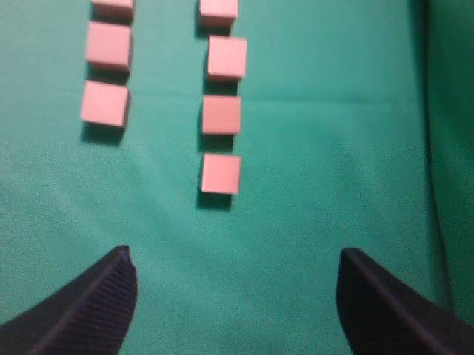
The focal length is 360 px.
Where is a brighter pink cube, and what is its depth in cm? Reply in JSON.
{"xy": [221, 110], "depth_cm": 27.9}
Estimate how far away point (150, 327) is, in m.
0.29
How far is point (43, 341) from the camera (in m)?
0.07
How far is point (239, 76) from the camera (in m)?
0.29
